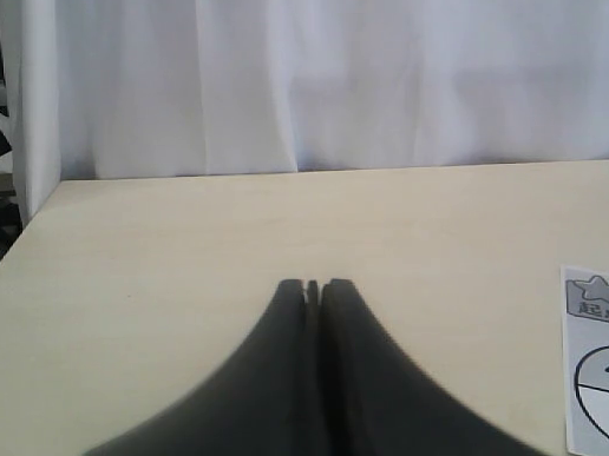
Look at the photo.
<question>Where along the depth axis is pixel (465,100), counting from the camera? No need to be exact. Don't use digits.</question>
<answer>twenty-six inches</answer>
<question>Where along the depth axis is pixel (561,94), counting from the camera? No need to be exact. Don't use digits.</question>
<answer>twenty-six inches</answer>
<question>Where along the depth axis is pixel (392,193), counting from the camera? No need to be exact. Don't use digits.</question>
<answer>twenty-five inches</answer>
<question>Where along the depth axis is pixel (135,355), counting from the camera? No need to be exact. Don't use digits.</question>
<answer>seventeen inches</answer>
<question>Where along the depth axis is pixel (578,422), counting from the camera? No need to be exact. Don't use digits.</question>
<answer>fourteen inches</answer>
